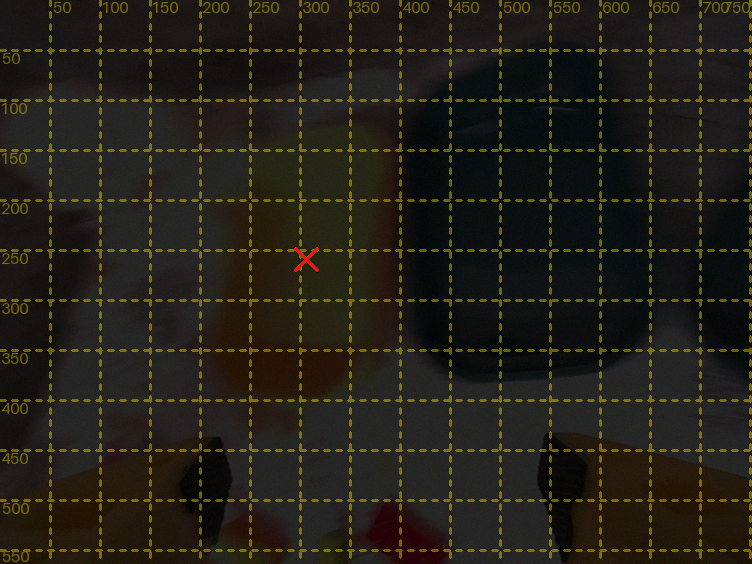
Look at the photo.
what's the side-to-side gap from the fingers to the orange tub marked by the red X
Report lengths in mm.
left 73
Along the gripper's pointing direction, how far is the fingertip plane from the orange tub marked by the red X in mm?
362
